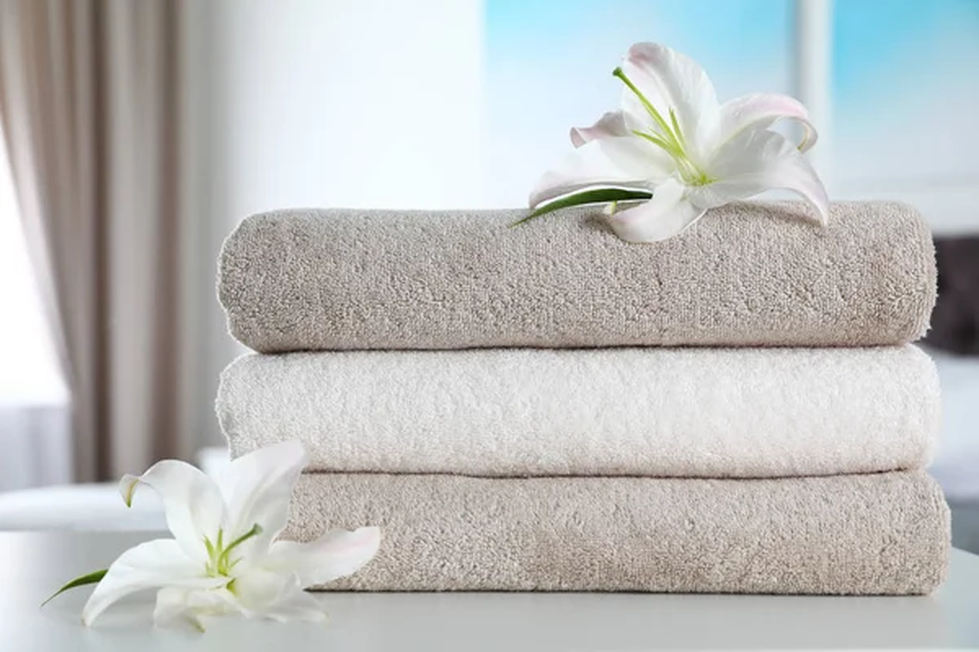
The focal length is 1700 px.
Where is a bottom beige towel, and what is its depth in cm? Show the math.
Position in the image: (637, 532)
Edge pixels: (289, 527), (945, 537)
Size in pixels = √((945 − 289)² + (537 − 527)²) = 656 px
Physical size ≈ 31.9 cm
Depth = focal length × physical size / size in pixels = 1700 × 31.9 / 656 = 82.7 cm
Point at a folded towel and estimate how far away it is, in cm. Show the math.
Position in the image: (576, 281)
Edge pixels: (219, 281), (934, 276)
Size in pixels = √((934 − 219)² + (281 − 276)²) = 715 px
Physical size ≈ 34.9 cm
Depth = focal length × physical size / size in pixels = 1700 × 34.9 / 715 = 83.0 cm
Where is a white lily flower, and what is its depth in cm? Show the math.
Position in the image: (229, 546)
Edge pixels: (69, 585), (376, 530)
Size in pixels = √((376 − 69)² + (585 − 530)²) = 312 px
Physical size ≈ 14.2 cm
Depth = focal length × physical size / size in pixels = 1700 × 14.2 / 312 = 77.4 cm
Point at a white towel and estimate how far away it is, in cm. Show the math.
Position in the image: (589, 409)
Edge pixels: (217, 409), (937, 414)
Size in pixels = √((937 − 217)² + (414 − 409)²) = 720 px
Physical size ≈ 35.2 cm
Depth = focal length × physical size / size in pixels = 1700 × 35.2 / 720 = 83.1 cm
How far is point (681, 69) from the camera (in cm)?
85.4
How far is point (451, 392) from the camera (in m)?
0.83
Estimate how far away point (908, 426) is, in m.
0.83
